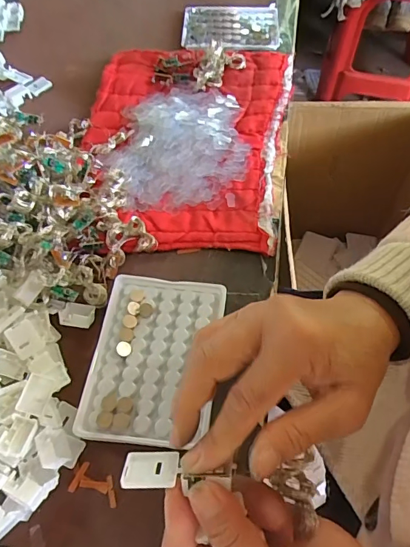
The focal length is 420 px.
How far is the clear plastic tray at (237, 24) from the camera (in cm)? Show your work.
Opposite edges: (182, 27), (279, 27)
True size: about 13.4 cm
Size in pixels = 279 - 182 = 97 px
Depth = focal length * true size / size in pixels = 420 * 13.4 / 97 = 58.0 cm
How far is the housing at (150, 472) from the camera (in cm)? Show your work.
Opposite edges: (122, 471), (180, 469)
True size: about 3.0 cm
Size in pixels = sqrt((180 - 122)^2 + (471 - 469)^2) = 58 px
Depth = focal length * true size / size in pixels = 420 * 3.0 / 58 = 21.7 cm
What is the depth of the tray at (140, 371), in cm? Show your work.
Opposite edges: (173, 281), (127, 444)
True size: about 13.1 cm
Size in pixels = sqrt((173 - 127)^2 + (444 - 281)^2) = 169 px
Depth = focal length * true size / size in pixels = 420 * 13.1 / 169 = 32.6 cm
